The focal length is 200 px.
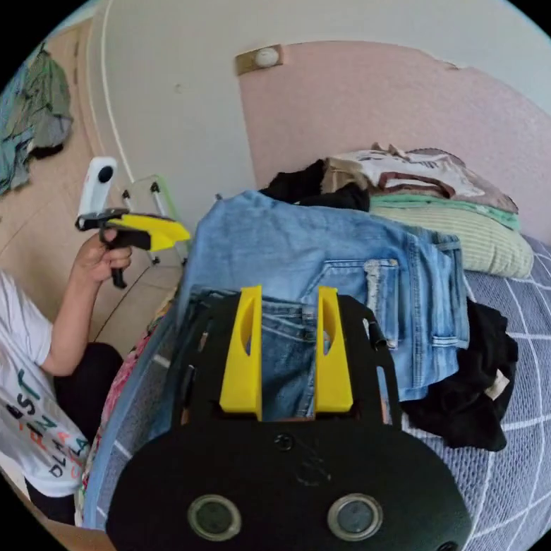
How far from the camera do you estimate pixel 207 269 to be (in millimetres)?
362

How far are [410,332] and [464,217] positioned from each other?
0.364 meters

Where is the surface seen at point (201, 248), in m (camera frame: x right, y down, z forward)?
(-0.146, -0.054, 0.377)

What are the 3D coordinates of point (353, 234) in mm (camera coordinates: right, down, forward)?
(152, -82, 364)

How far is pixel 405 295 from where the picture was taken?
293mm

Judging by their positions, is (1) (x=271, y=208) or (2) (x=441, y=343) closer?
(2) (x=441, y=343)

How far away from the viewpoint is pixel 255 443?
0.042 metres

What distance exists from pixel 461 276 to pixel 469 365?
0.187 meters

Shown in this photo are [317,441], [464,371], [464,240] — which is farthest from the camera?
[464,240]

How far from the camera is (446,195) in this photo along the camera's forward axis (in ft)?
1.222

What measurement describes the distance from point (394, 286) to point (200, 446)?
0.354 meters

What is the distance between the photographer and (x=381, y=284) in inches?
12.35

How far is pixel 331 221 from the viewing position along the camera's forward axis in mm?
379

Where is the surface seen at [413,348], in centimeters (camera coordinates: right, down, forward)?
(21.9, 11.5, 25.2)

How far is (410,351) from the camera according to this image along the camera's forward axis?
25.1cm

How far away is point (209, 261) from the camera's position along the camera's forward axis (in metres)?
0.367

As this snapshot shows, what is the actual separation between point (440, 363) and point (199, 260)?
1.548ft

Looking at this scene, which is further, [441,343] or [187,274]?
[187,274]

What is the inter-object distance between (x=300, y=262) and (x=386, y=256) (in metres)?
0.165

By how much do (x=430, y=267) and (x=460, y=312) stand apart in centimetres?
11.4

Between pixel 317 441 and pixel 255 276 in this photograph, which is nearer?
pixel 317 441

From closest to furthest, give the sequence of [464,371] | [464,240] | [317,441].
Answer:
[317,441], [464,371], [464,240]

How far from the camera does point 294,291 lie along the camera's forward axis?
1.134ft
